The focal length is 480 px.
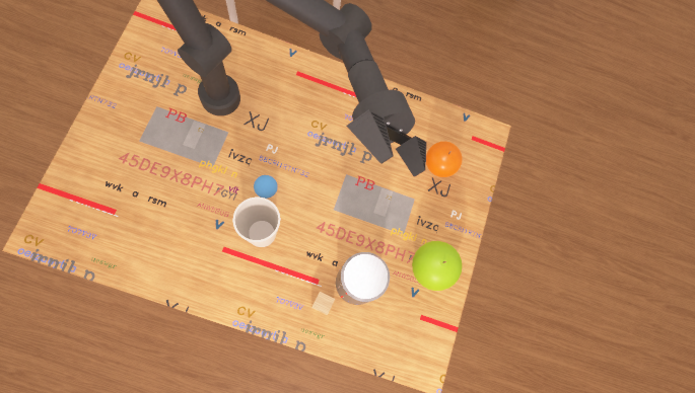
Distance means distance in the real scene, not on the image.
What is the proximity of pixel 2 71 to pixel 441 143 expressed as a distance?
5.805ft

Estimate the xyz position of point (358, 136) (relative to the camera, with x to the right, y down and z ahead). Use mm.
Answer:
(14, -71, 574)

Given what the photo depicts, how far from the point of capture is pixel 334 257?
2.716ft

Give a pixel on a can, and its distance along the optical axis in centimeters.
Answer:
(362, 279), 71.3 centimeters

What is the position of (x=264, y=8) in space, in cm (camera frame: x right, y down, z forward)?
(-33.9, -77.1, 201.9)

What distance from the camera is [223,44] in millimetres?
720

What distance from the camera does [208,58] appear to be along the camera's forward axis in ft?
2.330

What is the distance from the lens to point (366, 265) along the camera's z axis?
2.359 ft

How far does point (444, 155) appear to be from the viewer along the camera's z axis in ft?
2.739

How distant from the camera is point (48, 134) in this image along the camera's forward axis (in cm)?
179.1

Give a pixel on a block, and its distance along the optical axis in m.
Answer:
(323,303), 0.778 m

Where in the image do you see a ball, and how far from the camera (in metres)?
[265, 186], 0.808 metres

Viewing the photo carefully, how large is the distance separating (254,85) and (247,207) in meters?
0.266

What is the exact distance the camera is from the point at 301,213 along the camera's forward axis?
843mm

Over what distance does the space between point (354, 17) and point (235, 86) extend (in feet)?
0.909

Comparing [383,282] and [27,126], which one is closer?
[383,282]

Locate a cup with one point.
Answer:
(257,221)

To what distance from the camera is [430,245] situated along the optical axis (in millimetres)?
786

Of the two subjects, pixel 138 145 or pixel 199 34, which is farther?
pixel 138 145

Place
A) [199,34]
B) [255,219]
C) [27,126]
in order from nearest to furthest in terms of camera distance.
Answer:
[199,34]
[255,219]
[27,126]

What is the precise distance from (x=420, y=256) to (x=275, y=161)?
0.305 meters
